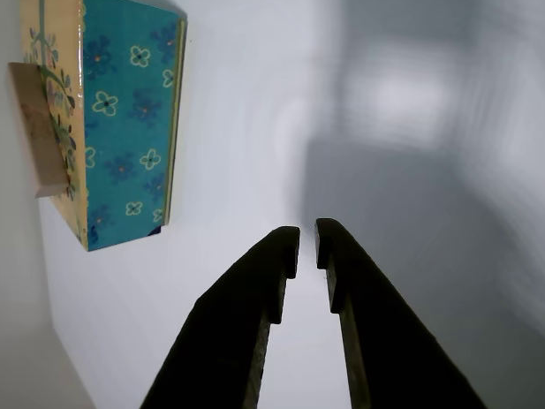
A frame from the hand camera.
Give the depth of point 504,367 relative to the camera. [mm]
roughly 138 mm
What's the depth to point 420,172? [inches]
roughly 6.3 in
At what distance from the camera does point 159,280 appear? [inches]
roughly 11.3 in
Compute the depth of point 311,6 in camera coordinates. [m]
roughly 0.177 m
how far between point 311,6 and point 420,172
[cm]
roughly 7.8 cm
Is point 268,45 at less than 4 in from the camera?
no
